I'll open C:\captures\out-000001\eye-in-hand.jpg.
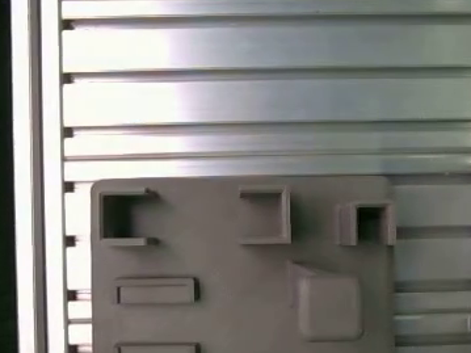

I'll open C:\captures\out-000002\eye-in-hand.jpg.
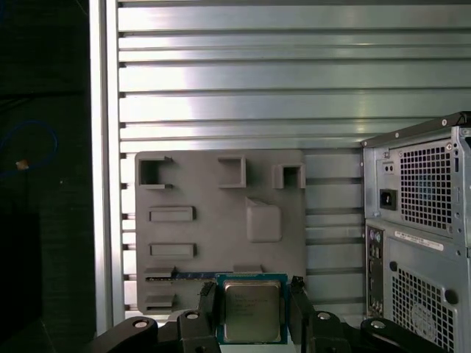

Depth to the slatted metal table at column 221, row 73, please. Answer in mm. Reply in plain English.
That's 383 millimetres.
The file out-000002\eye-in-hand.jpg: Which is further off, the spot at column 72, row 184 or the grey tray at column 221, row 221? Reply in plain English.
The spot at column 72, row 184, it's more distant.
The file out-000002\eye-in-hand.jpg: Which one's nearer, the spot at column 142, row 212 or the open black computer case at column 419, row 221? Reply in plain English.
The open black computer case at column 419, row 221 is closer to the camera.
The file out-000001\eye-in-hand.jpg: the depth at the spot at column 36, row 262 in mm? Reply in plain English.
Depth: 382 millimetres.
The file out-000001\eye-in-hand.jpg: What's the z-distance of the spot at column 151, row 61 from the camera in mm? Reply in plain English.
Its depth is about 396 millimetres.
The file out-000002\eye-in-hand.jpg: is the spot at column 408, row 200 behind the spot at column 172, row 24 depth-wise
No.
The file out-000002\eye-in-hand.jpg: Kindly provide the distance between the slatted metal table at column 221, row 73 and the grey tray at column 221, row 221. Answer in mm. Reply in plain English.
Just about 194 millimetres.
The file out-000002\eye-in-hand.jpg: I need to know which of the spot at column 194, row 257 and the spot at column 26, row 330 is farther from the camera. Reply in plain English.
The spot at column 26, row 330 is further away.
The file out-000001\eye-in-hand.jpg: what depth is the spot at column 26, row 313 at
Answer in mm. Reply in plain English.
It's about 377 millimetres away.
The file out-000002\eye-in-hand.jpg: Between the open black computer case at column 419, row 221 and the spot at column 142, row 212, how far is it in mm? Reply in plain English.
316 millimetres
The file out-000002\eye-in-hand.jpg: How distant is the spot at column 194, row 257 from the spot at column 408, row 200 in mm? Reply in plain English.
They're about 257 millimetres apart.
